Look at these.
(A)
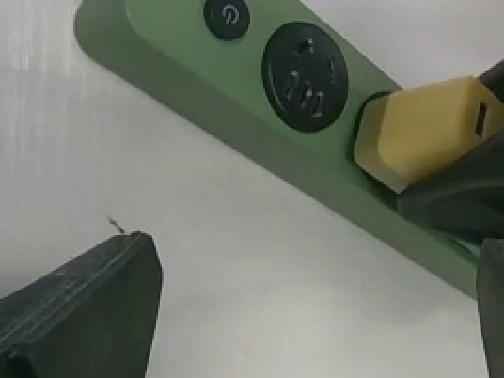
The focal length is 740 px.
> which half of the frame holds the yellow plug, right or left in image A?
right
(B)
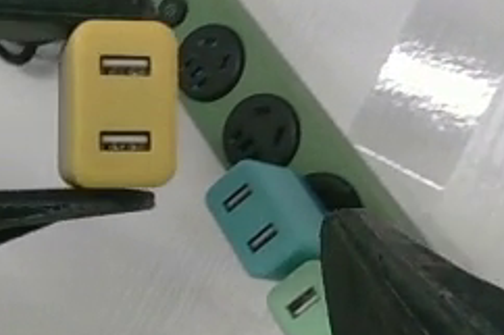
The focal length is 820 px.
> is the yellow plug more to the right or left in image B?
left
